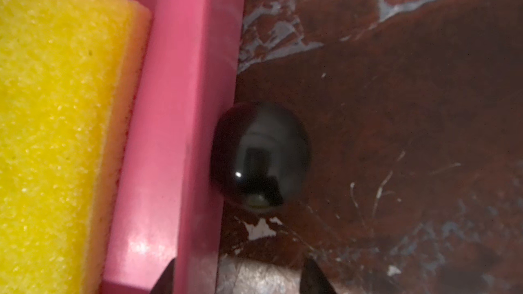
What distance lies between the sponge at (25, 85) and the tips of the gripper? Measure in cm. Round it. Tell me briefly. The sponge at (25, 85) lies roughly 10 cm from the fingertips.
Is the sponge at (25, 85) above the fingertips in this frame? Yes.
